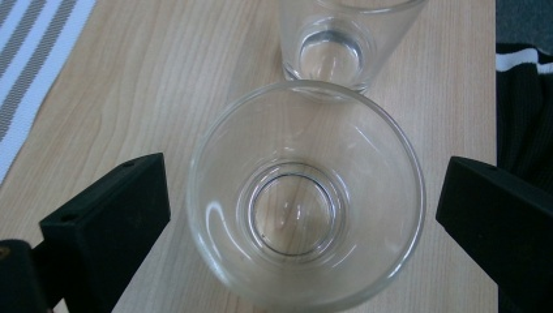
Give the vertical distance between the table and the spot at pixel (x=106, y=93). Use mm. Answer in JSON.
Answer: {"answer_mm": 0}
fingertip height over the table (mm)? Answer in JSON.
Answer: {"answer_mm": 60}
